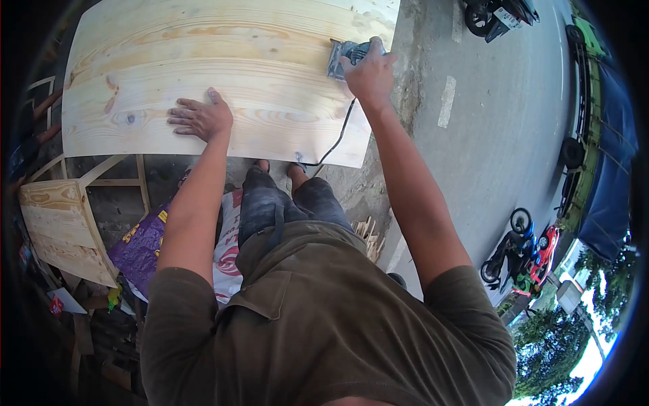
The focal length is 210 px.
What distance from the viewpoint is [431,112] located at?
137.5 centimetres

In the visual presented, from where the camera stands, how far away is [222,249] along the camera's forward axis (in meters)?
0.917

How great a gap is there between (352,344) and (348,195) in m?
1.387

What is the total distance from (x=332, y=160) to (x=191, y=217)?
16.24 inches

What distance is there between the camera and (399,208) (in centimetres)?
32.9

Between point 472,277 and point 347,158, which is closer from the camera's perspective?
point 472,277

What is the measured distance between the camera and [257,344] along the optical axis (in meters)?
0.162

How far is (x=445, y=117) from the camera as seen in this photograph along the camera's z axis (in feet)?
4.602

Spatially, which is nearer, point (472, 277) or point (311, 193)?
point (472, 277)

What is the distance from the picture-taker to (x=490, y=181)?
197.2cm

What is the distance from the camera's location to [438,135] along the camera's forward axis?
1471 millimetres

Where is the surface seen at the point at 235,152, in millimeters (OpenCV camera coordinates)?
(-240, -128, 497)

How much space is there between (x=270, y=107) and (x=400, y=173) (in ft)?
1.166

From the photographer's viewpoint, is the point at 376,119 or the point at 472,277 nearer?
the point at 472,277

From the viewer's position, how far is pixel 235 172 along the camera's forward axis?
1227mm

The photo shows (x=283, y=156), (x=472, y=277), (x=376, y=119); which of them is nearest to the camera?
(x=472, y=277)

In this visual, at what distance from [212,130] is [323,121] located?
28.5 centimetres

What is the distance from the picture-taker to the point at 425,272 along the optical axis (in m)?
0.262

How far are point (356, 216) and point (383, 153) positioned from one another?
1315 mm

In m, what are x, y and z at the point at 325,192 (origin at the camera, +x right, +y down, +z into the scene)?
(-0.006, -0.036, 0.805)

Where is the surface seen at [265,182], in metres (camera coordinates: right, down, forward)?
(-0.224, -0.071, 0.729)

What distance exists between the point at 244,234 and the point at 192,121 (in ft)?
1.057

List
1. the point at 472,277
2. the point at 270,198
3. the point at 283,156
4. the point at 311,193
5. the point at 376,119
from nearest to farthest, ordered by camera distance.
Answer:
the point at 472,277
the point at 376,119
the point at 283,156
the point at 270,198
the point at 311,193
